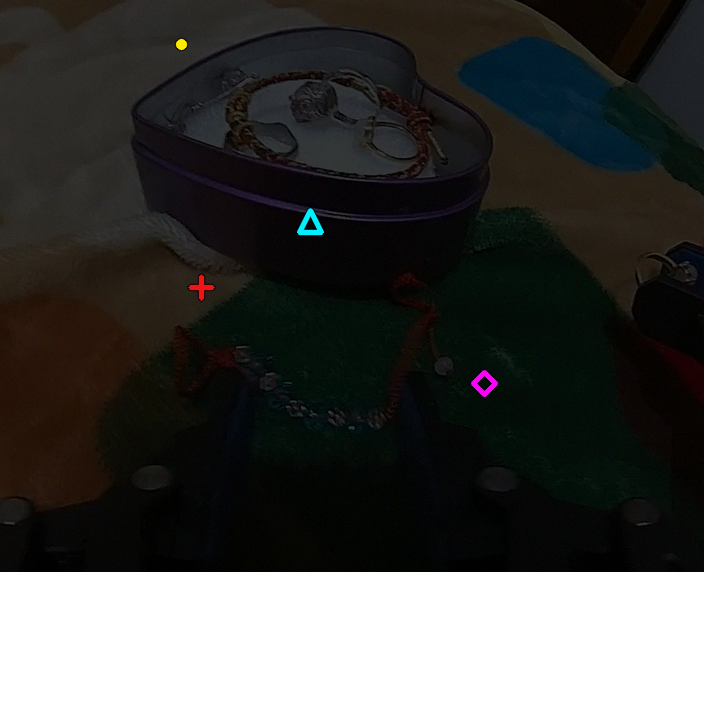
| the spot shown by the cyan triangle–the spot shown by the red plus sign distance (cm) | 4 |
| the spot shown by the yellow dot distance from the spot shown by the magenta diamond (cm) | 19 |
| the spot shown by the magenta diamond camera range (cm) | 12 |
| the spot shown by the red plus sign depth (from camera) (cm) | 13 |
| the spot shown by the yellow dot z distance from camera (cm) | 19 |
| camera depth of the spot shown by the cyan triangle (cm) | 11 |
